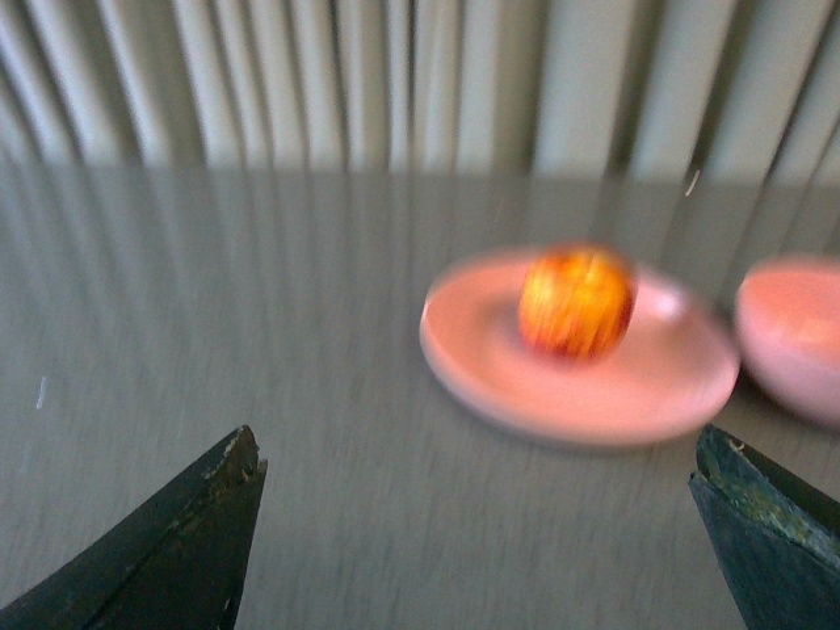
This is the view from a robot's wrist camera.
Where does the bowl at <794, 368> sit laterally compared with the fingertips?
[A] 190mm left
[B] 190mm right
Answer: [B]
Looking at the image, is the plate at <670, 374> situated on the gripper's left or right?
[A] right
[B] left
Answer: [A]
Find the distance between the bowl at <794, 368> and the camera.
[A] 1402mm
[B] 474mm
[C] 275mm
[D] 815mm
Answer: [C]
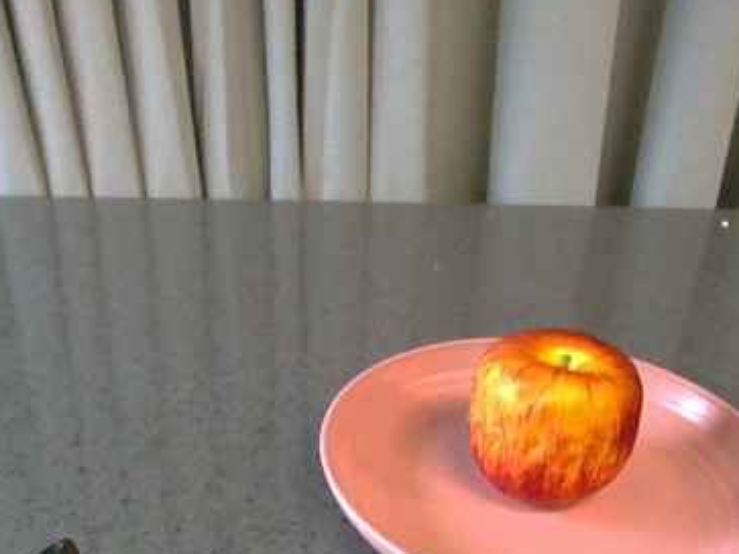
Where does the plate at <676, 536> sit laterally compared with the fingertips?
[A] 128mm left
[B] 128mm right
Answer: [B]
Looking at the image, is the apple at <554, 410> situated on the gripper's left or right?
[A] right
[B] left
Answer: [A]
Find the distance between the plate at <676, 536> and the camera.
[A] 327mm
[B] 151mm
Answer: [A]
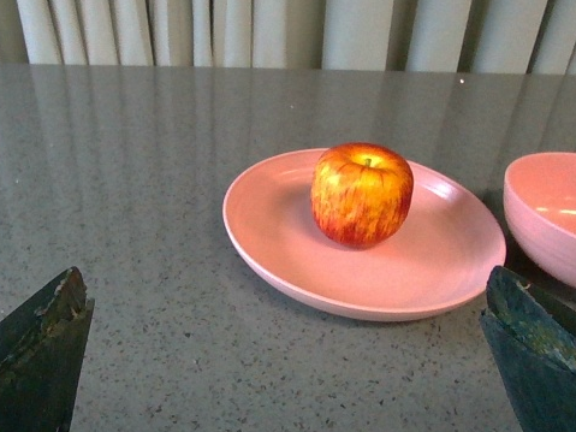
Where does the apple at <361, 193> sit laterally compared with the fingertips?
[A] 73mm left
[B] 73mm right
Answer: [B]
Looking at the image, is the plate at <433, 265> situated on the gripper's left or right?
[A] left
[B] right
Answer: [B]
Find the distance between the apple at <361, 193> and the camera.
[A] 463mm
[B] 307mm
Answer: [B]
